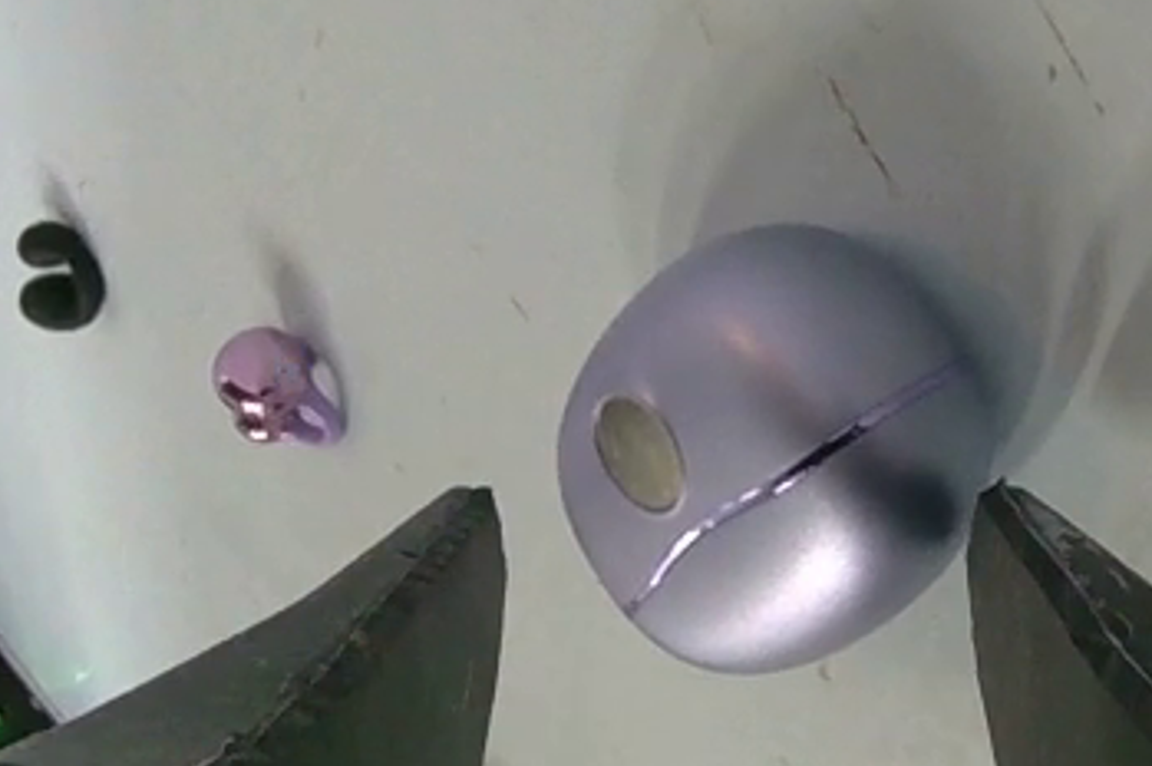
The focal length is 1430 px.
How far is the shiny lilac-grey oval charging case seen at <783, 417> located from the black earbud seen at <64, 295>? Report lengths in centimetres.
Around 26.3cm.
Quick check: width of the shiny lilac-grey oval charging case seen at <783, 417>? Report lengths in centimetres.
The shiny lilac-grey oval charging case seen at <783, 417>: about 4.7cm.
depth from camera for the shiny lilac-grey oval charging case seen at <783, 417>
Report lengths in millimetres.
Somewhere near 140mm.
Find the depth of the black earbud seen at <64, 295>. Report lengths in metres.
Depth: 0.342m.
